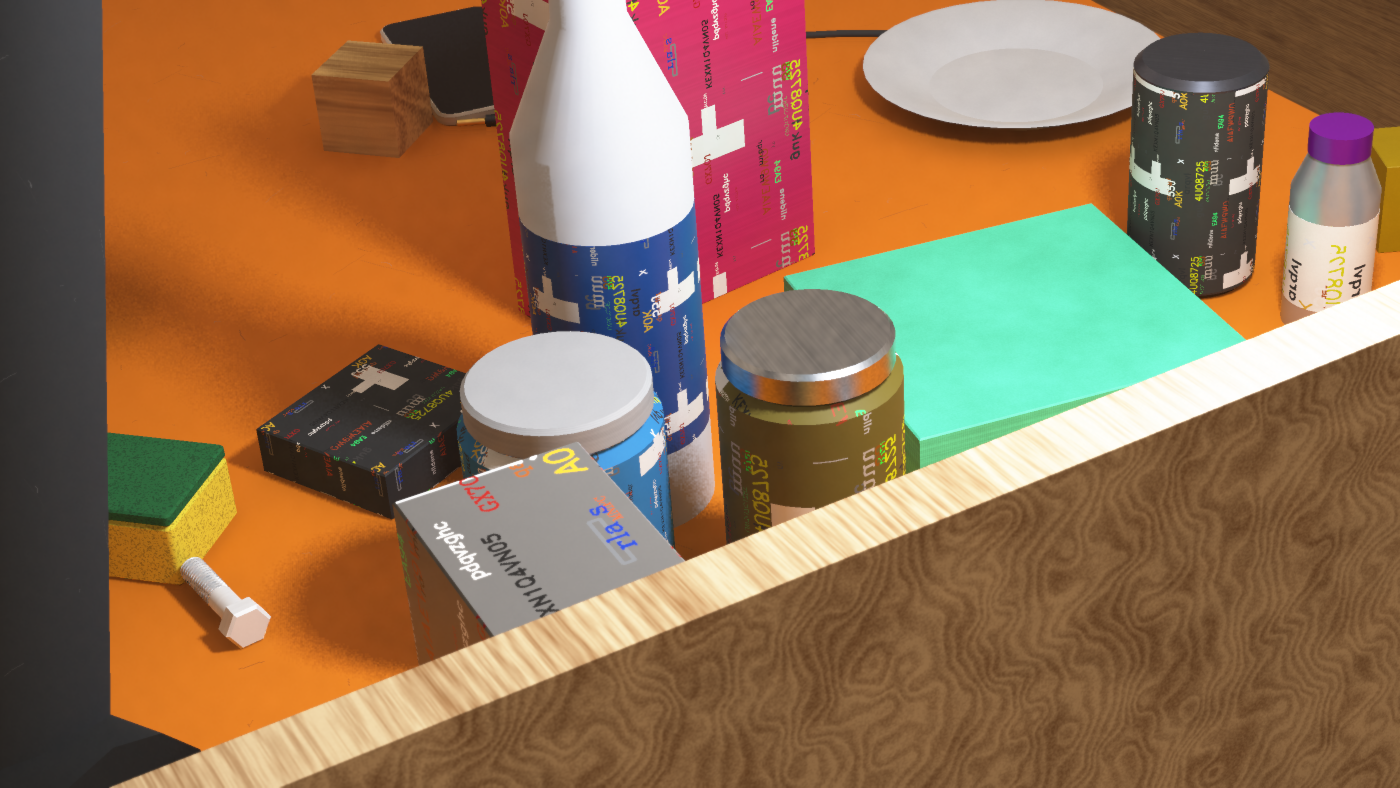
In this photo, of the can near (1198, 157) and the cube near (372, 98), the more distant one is the cube.
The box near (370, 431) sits 109.6 cm from the camera.
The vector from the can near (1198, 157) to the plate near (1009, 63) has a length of 30.9 cm.
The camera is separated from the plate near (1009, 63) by 144.4 cm.
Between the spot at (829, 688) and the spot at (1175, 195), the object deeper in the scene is the spot at (1175, 195).
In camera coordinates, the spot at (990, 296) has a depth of 115.0 cm.
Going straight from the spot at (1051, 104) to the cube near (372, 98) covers 40.3 cm.
